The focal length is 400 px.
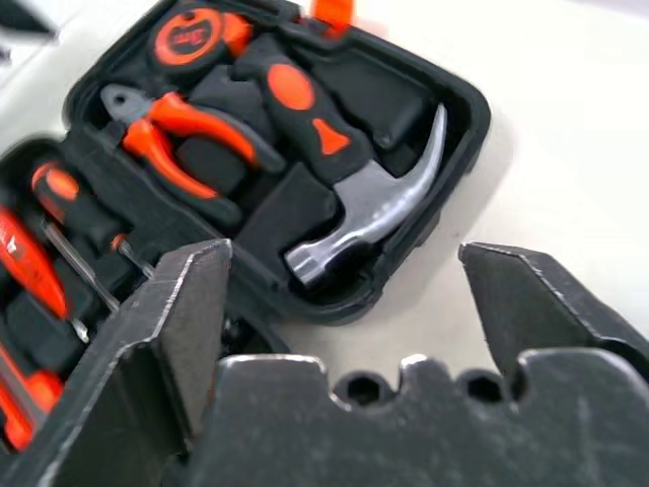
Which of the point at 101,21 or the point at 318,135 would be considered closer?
the point at 318,135

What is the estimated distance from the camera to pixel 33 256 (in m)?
0.217

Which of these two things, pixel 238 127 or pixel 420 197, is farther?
pixel 238 127

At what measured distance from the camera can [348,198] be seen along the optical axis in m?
0.184

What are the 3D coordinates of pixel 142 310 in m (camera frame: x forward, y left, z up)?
(0.064, 0.028, -0.011)

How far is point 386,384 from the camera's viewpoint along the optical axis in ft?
0.168

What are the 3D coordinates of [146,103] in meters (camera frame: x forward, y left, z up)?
(0.240, 0.104, 0.082)

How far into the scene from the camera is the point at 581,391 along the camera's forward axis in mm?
48

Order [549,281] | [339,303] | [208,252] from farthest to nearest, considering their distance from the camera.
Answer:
[339,303]
[208,252]
[549,281]

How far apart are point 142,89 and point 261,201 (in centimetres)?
12.2

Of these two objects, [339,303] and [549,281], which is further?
[339,303]

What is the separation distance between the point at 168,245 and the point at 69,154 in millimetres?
99

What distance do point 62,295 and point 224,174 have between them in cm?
10.4

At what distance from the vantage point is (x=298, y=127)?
0.201 metres

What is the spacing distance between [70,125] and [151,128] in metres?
0.063

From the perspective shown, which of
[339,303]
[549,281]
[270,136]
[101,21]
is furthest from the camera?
[101,21]

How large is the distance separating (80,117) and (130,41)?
6.0cm

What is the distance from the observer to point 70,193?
0.230 metres

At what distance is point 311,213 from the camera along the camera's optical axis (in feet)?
0.613

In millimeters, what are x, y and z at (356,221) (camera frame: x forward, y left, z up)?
(179, -16, 8)

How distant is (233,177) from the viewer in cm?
20.7

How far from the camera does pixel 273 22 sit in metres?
0.233

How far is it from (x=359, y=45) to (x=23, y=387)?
0.768 ft
